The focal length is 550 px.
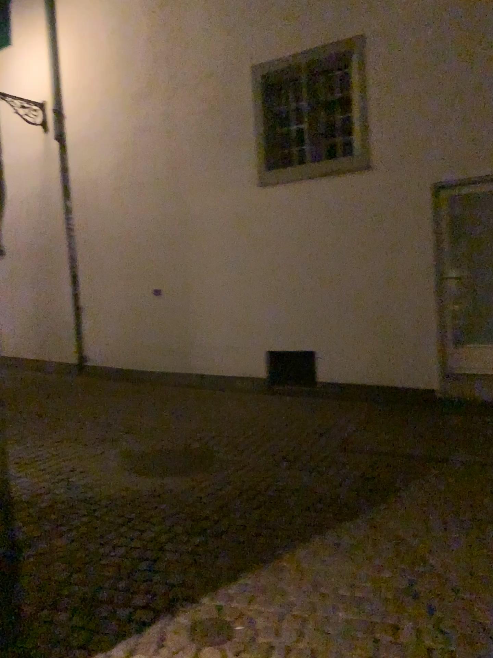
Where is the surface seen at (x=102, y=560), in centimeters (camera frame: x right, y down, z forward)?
(-74, 124, 285)

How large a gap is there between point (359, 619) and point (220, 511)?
4.18ft

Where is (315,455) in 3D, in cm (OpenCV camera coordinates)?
(57, 107, 441)

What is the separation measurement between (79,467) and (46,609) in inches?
70.3

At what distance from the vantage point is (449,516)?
128 inches

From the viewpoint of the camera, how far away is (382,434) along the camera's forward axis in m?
4.70

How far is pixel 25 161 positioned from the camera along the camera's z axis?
2.73 metres

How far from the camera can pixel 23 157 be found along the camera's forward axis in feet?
8.90

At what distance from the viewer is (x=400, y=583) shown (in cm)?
259

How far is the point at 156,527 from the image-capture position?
3225 mm

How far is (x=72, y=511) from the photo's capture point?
343 cm

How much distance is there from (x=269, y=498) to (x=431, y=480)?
1131 millimetres

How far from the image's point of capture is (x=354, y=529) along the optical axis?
3.15 metres

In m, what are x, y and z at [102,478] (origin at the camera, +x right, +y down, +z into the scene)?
(-1.04, 1.14, 3.99)

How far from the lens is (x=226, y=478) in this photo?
401 centimetres

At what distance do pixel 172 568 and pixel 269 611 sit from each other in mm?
609
